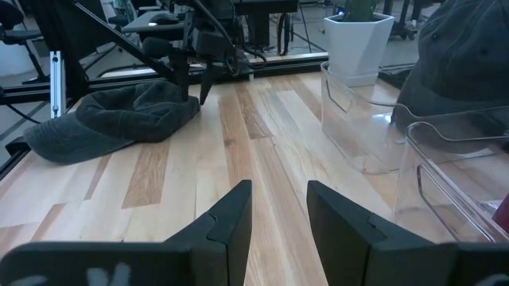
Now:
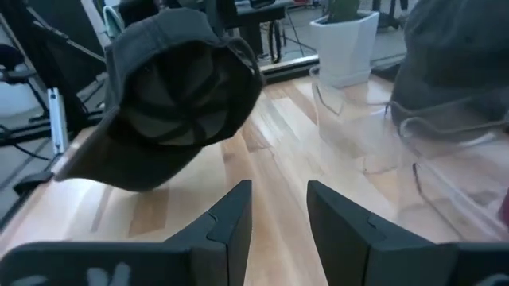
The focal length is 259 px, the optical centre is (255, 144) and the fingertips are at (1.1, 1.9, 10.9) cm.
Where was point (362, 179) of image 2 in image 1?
[360, 178]
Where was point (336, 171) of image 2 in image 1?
[336, 167]
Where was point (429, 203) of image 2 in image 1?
[428, 206]
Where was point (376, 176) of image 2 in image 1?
[375, 177]
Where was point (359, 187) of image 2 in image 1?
[357, 185]
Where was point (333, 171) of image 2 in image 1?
[333, 167]
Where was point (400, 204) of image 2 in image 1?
[399, 204]
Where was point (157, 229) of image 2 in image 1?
[153, 204]
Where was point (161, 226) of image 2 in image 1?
[156, 201]
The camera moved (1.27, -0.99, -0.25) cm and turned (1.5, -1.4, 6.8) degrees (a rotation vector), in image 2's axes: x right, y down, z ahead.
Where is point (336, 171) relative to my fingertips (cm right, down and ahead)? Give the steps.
Match in image 1: (336, 167)
Lens distortion: small
With the camera's turn undone = (336, 167) rotated by (-1.5, 1.4, -6.8) degrees = (346, 164)
Parallax in x = 346 - 336 = 10 px
Pixels from centre = 346 - 255 = 91 px
Depth = (focal length * move right - pixels from centre * move ahead) / parallax = (259 * 1.27 - 91 * (-0.25)) / 10 = (328.93 - (-22.75)) / 10 = 351.68 / 10 = 35.2 cm
Right of the camera = (x - centre x) * depth / focal length = (336 - 255) * 35.2 / 259 = 11.0 cm
Down from the camera = (y - centre y) * depth / focal length = (171 - 144) * 35.2 / 259 = 3.7 cm
Offset = (right, down, depth) - fingertips = (11.0, 3.7, 35.2) - (1.1, 1.9, 10.9) = (9.9, 1.8, 24.3) cm
Between the fingers? no
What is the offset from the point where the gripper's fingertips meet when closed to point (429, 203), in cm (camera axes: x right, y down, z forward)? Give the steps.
Match in image 1: (428, 206)
Lens distortion: small, but there's too little parallax to triangulate reliably
Depth by eye: about 28.6 cm
Right of the camera: about 19.4 cm
Down from the camera: about 6.7 cm
Offset = (right, down, depth) - fingertips = (19.4, 6.7, 28.6) - (1.1, 1.9, 10.9) = (18.3, 4.8, 17.7) cm
Between the fingers? no
